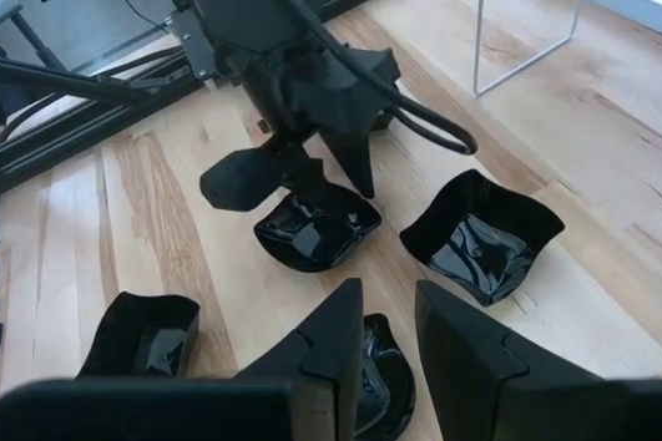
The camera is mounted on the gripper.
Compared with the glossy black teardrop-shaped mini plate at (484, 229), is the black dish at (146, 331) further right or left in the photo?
Left.
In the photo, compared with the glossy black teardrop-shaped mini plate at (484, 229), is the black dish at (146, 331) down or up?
Down.
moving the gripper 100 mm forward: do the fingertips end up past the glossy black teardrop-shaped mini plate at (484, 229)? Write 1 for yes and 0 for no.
0
